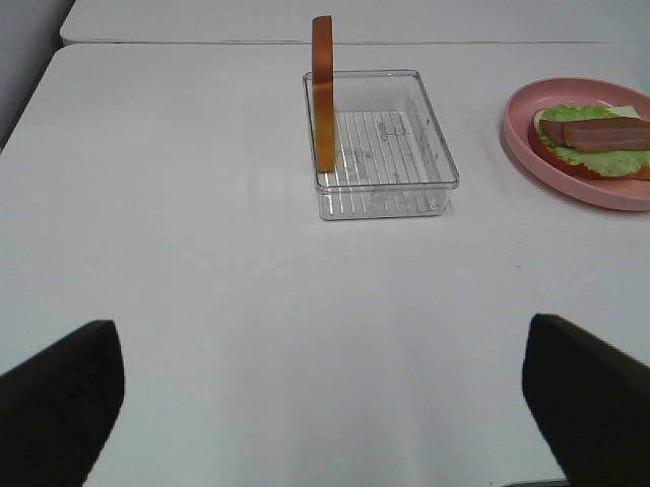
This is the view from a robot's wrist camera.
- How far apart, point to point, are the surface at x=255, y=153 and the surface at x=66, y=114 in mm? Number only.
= 222
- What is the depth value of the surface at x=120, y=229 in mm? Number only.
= 458
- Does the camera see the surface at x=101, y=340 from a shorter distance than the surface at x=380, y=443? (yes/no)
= Yes
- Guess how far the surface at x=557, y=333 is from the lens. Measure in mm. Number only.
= 107
